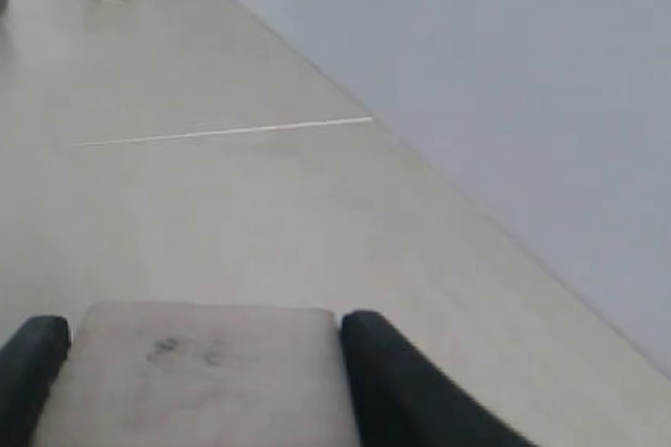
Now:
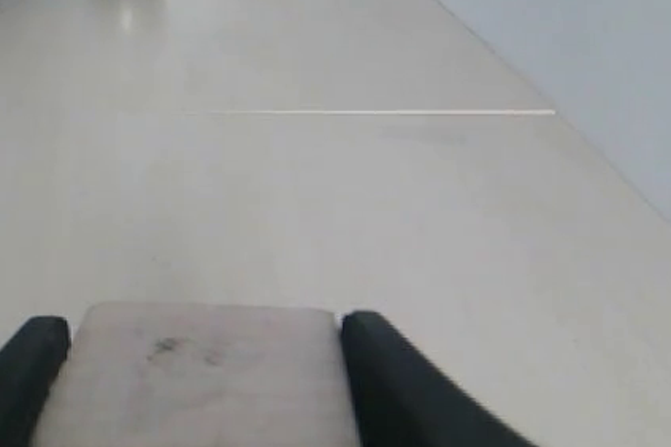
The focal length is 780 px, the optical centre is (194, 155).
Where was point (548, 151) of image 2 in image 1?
[368, 152]
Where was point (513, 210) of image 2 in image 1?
[341, 205]
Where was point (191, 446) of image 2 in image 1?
moved
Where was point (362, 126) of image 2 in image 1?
[208, 145]
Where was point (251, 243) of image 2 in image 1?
[115, 261]
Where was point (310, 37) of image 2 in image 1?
[155, 68]
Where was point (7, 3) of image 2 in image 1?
out of view
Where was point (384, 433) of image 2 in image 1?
on the gripper
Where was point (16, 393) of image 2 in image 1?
on the gripper
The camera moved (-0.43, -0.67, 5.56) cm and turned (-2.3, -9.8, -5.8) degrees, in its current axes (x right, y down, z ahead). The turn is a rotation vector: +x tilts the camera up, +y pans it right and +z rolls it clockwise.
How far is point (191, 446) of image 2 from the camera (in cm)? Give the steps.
In image 1: it moved, so can't triangulate
Estimated depth ~ 9.5 cm
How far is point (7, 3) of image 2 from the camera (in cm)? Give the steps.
In image 1: out of view, so can't triangulate
Estimated depth ~ 109.8 cm
